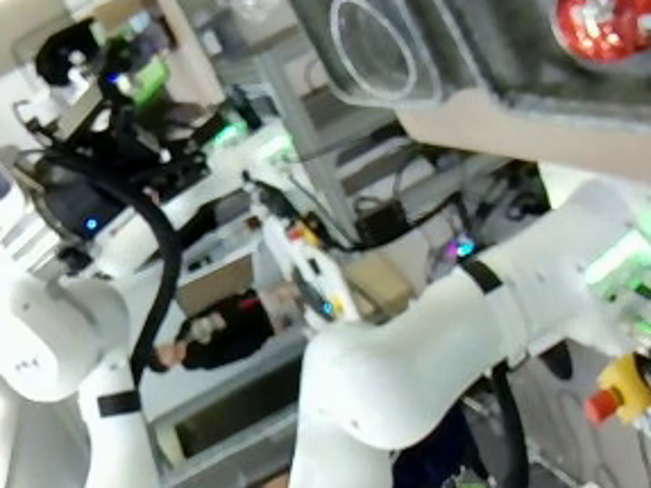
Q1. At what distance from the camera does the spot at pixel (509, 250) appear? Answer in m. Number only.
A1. 0.889

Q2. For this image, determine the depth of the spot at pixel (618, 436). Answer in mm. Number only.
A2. 3272

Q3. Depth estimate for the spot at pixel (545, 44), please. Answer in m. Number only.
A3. 0.567

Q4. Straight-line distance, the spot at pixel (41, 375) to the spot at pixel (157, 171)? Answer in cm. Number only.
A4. 21.8

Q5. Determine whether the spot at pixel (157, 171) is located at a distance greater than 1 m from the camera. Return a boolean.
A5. False

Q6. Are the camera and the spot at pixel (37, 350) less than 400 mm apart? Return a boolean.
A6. False

